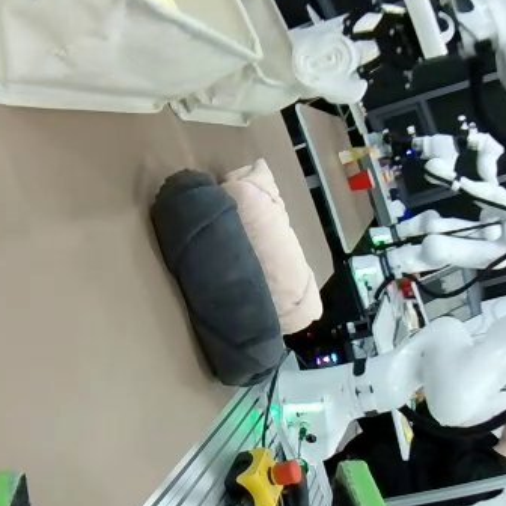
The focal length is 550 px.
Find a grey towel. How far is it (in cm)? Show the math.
Location: (217, 276)
Opposite edges: (180, 292), (259, 260)
Apparent size = √((259 − 180)² + (292 − 260)²) = 85 px
True size ≈ 8.1 cm
Distance = focal length × true size / apparent size = 550 × 8.1 / 85 = 52.4 cm
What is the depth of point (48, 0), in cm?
30.8
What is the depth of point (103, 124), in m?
0.472
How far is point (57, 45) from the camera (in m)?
0.327
